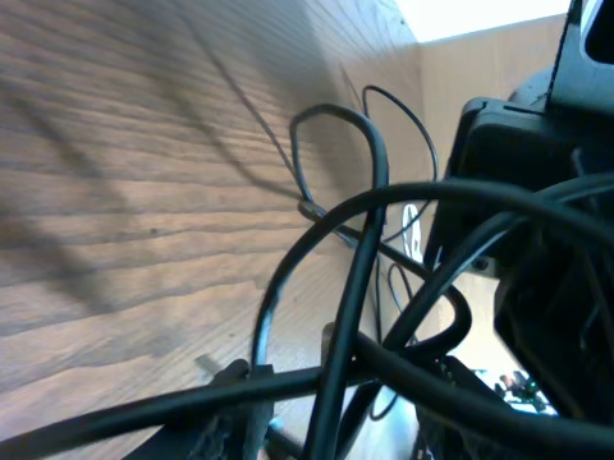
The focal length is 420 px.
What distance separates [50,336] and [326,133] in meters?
0.278

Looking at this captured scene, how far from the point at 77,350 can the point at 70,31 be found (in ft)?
0.344

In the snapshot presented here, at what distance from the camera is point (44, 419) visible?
0.417 feet

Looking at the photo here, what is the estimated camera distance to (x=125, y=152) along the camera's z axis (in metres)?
0.161

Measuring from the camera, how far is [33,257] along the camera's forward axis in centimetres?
12.8

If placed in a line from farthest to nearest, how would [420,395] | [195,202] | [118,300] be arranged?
[195,202]
[118,300]
[420,395]

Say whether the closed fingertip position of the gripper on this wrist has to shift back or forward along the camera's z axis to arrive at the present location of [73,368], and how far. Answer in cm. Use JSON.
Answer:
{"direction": "forward", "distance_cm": 4.1}

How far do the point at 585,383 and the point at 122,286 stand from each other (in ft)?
0.486

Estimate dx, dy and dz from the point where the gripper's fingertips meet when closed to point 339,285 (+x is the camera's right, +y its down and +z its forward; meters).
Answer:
(0.022, 0.015, 0.271)

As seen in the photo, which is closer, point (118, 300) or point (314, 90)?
point (118, 300)

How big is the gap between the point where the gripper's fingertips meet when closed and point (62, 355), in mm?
91

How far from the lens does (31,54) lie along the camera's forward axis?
0.430ft

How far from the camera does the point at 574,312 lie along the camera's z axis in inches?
4.15

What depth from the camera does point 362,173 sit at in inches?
18.09

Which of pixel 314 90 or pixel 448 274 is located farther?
pixel 314 90

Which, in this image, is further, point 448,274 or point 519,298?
point 519,298

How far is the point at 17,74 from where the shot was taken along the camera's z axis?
0.416ft

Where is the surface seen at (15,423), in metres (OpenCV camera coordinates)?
(-0.079, 0.053, 0.120)

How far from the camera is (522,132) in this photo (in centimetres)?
10.7

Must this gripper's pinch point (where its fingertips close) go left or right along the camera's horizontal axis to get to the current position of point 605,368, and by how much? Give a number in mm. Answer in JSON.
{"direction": "right", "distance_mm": 65}

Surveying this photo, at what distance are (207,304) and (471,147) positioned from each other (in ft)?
0.453

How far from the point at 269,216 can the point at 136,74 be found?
114 mm

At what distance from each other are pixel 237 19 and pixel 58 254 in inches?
6.70

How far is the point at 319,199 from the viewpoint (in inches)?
13.16

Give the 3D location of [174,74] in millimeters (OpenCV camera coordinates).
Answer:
(-58, -69, 188)

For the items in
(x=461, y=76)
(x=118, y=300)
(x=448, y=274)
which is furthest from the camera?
(x=461, y=76)

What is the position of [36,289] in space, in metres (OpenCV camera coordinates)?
(-0.079, 0.017, 0.128)
